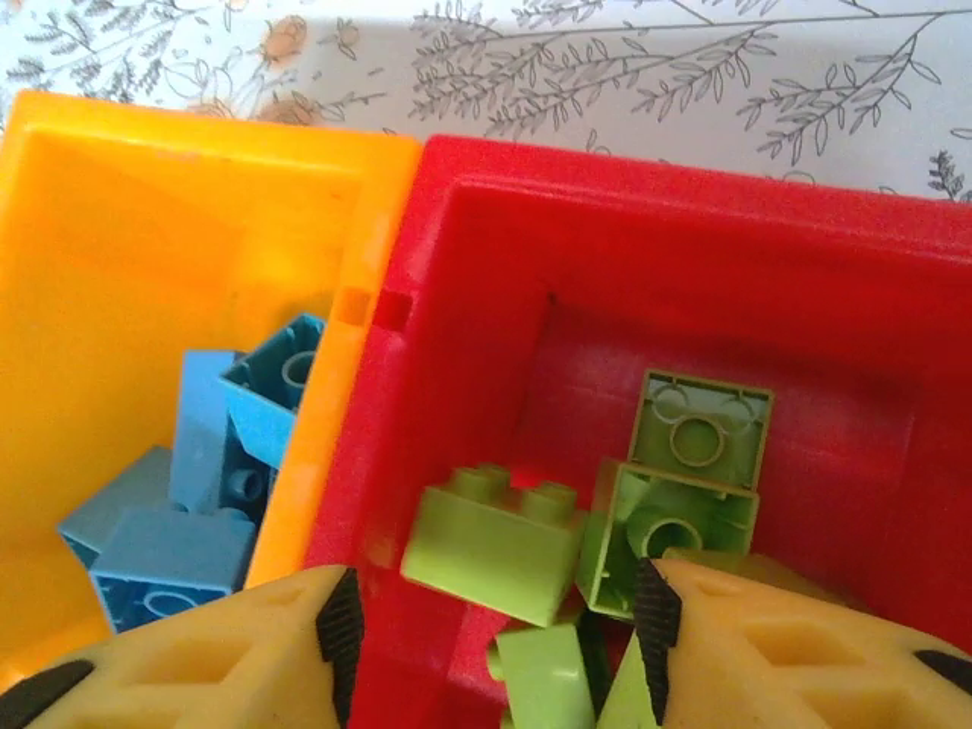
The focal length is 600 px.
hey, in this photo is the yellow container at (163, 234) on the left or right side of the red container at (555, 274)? Left
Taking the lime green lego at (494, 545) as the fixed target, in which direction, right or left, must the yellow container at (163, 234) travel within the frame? Right
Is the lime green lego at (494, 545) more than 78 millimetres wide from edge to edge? No
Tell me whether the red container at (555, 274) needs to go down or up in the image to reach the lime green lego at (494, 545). Down
